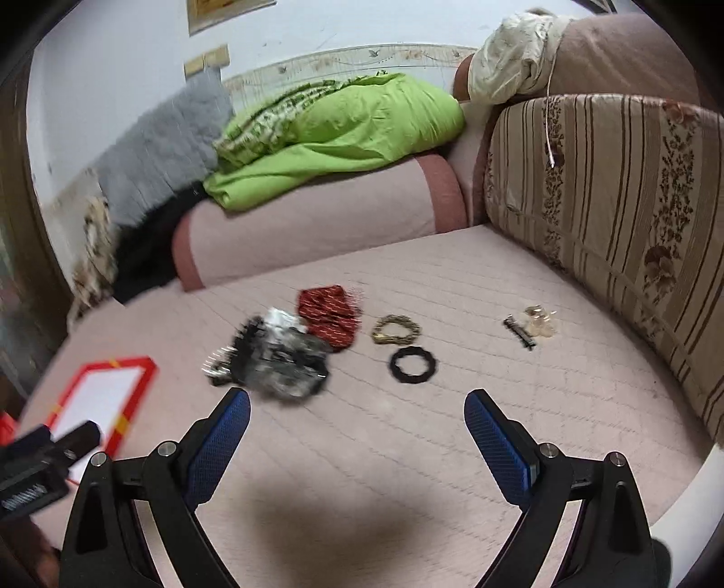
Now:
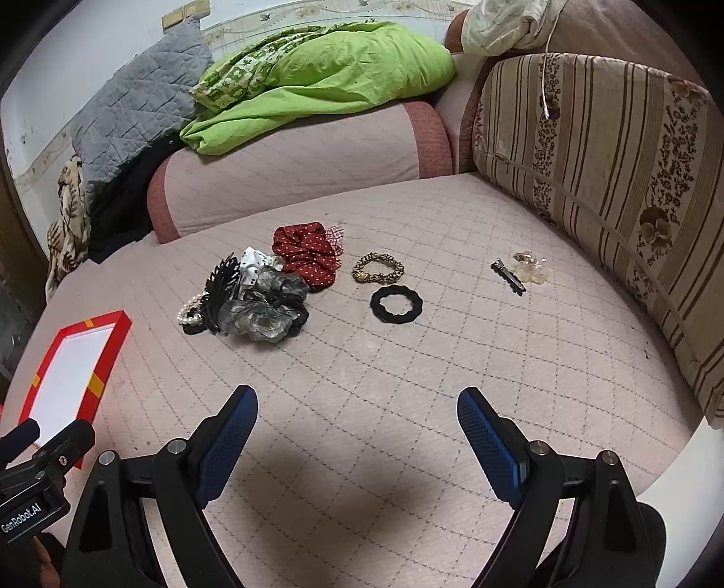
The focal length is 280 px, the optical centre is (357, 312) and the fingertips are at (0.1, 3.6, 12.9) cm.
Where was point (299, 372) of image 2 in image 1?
[320, 428]
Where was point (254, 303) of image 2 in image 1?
[279, 363]
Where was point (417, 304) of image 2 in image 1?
[432, 365]
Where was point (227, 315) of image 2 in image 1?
[253, 373]
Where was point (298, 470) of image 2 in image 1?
[316, 516]
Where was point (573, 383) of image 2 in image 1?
[578, 432]
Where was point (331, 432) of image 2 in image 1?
[348, 484]
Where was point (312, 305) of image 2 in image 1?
[333, 366]
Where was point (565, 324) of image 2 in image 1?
[572, 374]
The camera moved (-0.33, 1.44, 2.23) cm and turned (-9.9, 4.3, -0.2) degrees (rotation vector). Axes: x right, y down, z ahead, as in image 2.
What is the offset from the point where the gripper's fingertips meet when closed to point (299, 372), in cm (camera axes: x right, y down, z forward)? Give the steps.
In image 1: (320, 428)
Lens distortion: small
With the camera's turn undone = (320, 428) rotated by (9.9, -4.3, 0.2) degrees = (301, 375)
Shift in y = 375 - 372 = 3 px, too small to triangulate
Depth: about 26.2 cm
Right of the camera: about -5.6 cm
Down from the camera: about 5.8 cm
From the fingertips = (right, down, depth) - fingertips = (-5.6, 5.8, 26.2) - (0.1, 3.6, 12.9) = (-5.7, 2.2, 13.3) cm
If I closed now, would that point be between the fingertips? no
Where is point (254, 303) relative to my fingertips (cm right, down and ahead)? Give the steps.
In image 1: (279, 363)
Lens distortion: too large to triangulate
Depth: about 27.2 cm
Right of the camera: about -10.5 cm
Down from the camera: about -1.0 cm
From the fingertips = (right, down, depth) - fingertips = (-10.5, -1.0, 27.2) - (0.1, 3.6, 12.9) = (-10.6, -4.6, 14.3) cm
If I closed now, would that point be between the fingertips? no
